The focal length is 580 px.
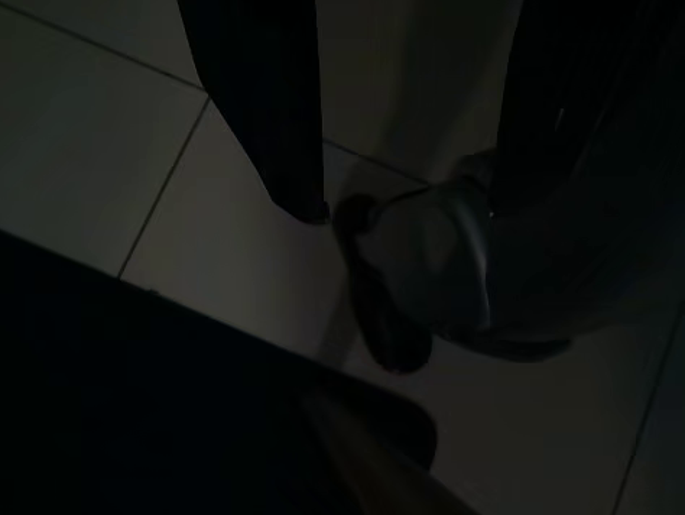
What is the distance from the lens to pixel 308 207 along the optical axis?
0.321 ft

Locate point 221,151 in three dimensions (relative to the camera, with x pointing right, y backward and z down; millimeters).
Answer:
(-134, -648, -118)

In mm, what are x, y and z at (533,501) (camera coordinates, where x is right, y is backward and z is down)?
(201, -586, 256)

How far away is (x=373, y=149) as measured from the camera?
0.641 meters

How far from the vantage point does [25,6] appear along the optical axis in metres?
0.681

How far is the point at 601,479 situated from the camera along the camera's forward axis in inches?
23.24

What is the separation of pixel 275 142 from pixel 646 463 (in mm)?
654

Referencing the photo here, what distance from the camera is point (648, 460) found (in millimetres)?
593

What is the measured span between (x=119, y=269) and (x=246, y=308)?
0.145 m

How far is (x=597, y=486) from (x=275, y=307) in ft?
1.287

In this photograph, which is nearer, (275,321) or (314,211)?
(314,211)

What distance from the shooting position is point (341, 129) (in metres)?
0.646

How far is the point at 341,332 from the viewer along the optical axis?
2.010 feet

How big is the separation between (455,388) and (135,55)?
0.518 m

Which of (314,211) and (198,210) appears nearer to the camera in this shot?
(314,211)

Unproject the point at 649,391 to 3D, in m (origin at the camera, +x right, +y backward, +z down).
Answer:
(0.333, -0.605, 0.145)

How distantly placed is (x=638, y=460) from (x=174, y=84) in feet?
2.155

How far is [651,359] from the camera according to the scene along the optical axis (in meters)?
0.611

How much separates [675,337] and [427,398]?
283 mm

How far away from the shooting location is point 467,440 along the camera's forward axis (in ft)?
1.947
